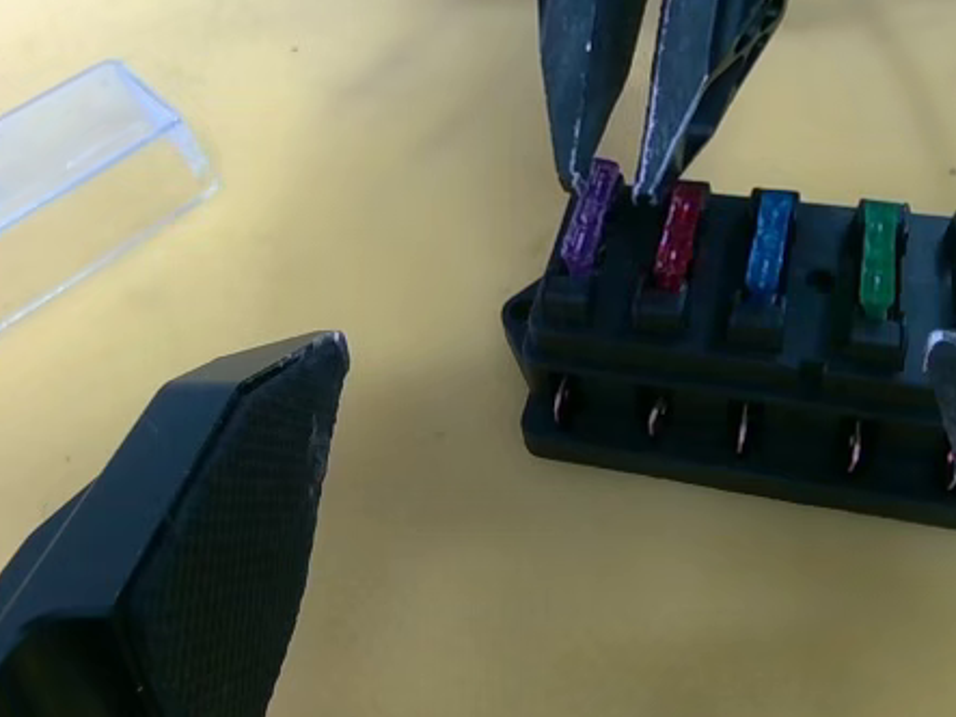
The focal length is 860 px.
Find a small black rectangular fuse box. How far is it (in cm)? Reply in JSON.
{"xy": [793, 396], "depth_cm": 13.3}
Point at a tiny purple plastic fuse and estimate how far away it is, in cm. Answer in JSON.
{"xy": [581, 240], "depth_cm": 14.2}
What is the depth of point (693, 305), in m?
0.139
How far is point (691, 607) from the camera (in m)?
0.137
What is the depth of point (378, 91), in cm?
21.8
